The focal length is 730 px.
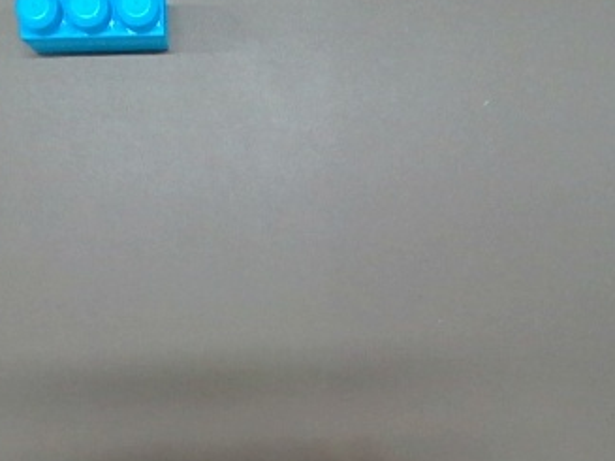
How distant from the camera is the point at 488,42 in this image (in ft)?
1.778

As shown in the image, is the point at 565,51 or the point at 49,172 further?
the point at 565,51

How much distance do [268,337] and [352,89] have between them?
185 mm

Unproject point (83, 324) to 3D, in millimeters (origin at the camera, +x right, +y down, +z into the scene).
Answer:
(-162, 68, 510)

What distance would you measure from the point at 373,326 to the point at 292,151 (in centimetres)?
13.9

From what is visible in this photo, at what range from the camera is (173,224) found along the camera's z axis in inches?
20.37

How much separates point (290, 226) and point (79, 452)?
22.8 cm

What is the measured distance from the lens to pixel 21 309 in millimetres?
505

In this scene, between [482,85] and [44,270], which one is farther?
[482,85]

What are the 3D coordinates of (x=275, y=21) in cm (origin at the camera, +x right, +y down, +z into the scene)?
(-2.4, -14.4, 52.4)

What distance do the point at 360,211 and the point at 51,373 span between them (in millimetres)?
253

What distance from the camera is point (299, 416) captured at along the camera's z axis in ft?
1.742

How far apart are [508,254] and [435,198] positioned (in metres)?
0.068

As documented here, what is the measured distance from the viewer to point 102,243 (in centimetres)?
51.1

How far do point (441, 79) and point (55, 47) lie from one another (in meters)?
0.267

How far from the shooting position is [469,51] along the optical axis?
54.1 centimetres

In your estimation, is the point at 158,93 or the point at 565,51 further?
the point at 565,51

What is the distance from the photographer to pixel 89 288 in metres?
0.511

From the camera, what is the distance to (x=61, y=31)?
1.551ft

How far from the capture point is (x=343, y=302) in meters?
0.533

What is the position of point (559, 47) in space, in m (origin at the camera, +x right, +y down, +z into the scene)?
(0.173, -0.125, 0.548)
